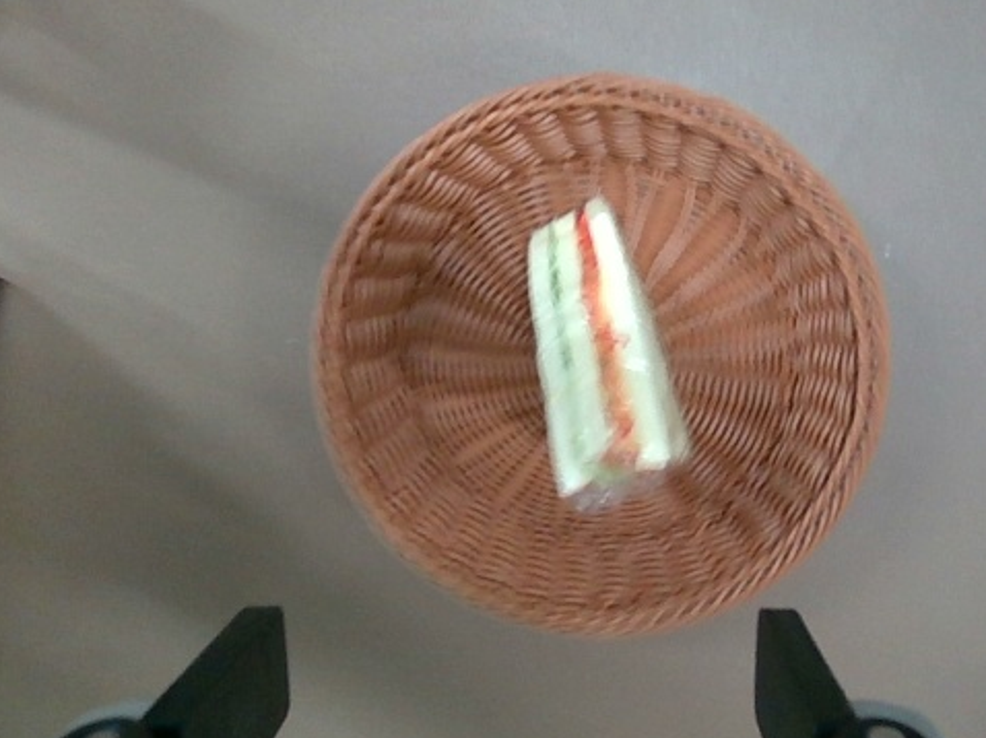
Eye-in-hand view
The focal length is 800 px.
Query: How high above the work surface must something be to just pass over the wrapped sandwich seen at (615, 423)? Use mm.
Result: 132 mm.
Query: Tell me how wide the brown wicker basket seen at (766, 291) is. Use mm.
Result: 289 mm.
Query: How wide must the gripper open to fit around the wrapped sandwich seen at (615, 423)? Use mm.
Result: 56 mm.
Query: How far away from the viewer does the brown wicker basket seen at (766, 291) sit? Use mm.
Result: 433 mm.
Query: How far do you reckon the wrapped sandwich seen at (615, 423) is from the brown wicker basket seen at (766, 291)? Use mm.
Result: 139 mm.
